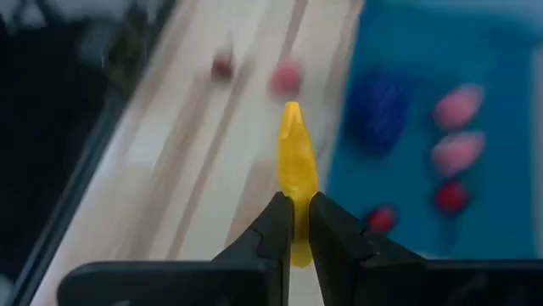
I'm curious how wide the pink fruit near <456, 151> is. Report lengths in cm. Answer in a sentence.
Measured across, the pink fruit near <456, 151> comes to 2.8 centimeters.
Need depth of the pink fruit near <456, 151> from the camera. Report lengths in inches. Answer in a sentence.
From the viewpoint of this photo, the pink fruit near <456, 151> is 8.2 inches away.
